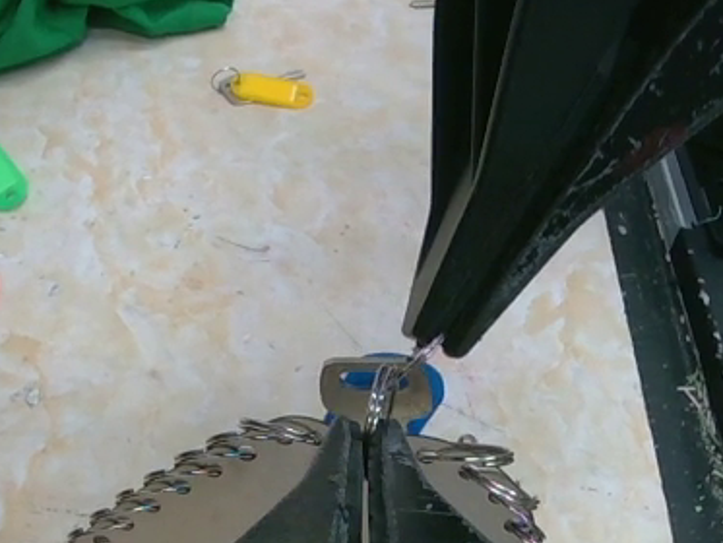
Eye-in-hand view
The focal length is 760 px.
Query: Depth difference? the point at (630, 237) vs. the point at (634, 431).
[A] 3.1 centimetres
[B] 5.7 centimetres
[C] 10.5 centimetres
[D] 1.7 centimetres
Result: C
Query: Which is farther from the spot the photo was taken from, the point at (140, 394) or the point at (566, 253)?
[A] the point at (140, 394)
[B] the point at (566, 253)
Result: B
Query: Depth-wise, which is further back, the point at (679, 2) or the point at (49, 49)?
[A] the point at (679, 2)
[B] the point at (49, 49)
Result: B
